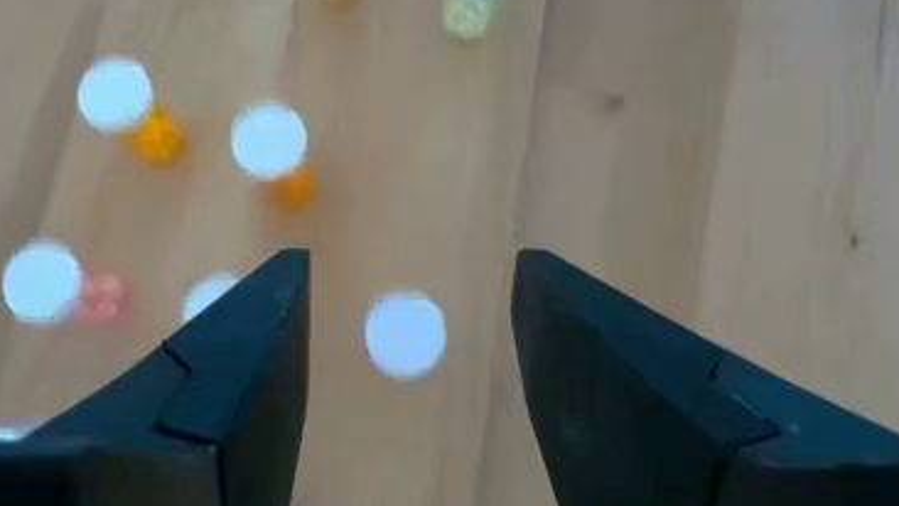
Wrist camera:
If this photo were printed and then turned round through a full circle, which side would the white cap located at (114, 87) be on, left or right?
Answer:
left
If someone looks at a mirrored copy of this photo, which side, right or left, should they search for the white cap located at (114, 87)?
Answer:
right
